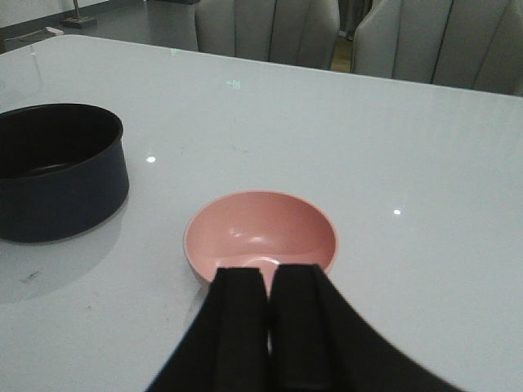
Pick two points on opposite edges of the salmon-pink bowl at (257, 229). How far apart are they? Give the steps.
True size ≈ 13.3 cm
Opposite edges: (185, 234), (337, 248)
Apparent size = sqrt((337 - 185)^2 + (248 - 234)^2) = 153 px
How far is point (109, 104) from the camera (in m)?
0.71
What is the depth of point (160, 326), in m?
0.34
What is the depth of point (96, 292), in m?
0.37
